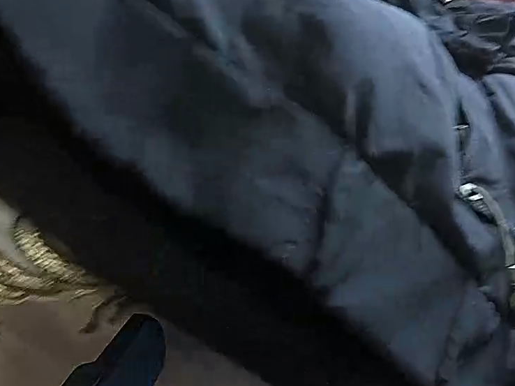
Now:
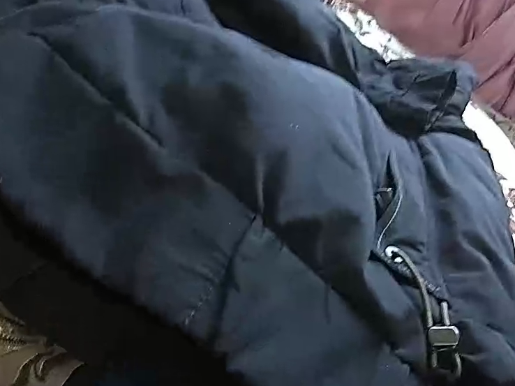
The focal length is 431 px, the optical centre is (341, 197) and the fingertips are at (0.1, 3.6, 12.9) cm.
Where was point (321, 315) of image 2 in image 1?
[414, 249]
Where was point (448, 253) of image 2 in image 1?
out of view
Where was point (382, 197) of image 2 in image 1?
[459, 134]
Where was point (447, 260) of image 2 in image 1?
out of view
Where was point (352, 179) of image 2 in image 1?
[436, 113]
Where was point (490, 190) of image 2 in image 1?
out of view
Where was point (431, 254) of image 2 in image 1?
[506, 193]
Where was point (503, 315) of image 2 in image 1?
out of view
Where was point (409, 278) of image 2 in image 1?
[488, 216]
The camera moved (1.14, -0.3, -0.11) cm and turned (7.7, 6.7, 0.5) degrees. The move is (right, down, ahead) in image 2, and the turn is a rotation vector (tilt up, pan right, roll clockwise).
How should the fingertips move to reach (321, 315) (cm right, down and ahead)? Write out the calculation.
Match in image 1: (414, 249)
Lens distortion: small
Without the rotation = (414, 249) rotated by (-7.7, -6.7, -0.5) degrees = (365, 308)
Disparity in x = 365 − 321 = 44 px
Pixels from centre = 365 − 341 = 24 px
Depth = (focal length × move right − pixels from centre × move ahead) ÷ disparity = (431 × 1.14 − 24 × (-0.11)) ÷ 44 = (491.34 − (-2.64)) ÷ 44 = 493.98 ÷ 44 = 11.2 cm
Right of the camera = (x − centre x) × depth ÷ focal length = (321 − 341) × 11.2 ÷ 431 = -0.5 cm
Down from the camera = (y − centre y) × depth ÷ focal length = (315 − 197) × 11.2 ÷ 431 = 3.1 cm
From the fingertips = (right, down, depth) − fingertips = (-0.5, 3.1, 11.2) − (0.1, 3.6, 12.9) = (-0.6, -0.5, -1.7) cm
Between the fingers? yes
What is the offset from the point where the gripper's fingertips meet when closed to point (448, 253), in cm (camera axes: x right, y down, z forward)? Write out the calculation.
Match in image 1: out of view, so can't triangulate
Depth ≈ 20.0 cm
Right of the camera = (x − centre x) × depth ÷ focal length = (448 − 341) × 20.0 ÷ 431 = 5.0 cm
Down from the camera = (y − centre y) × depth ÷ focal length = (253 − 197) × 20.0 ÷ 431 = 2.6 cm
From the fingertips = (right, down, depth) − fingertips = (5.0, 2.6, 20.0) − (0.1, 3.6, 12.9) = (4.9, -1.0, 7.1) cm
Between the fingers? no
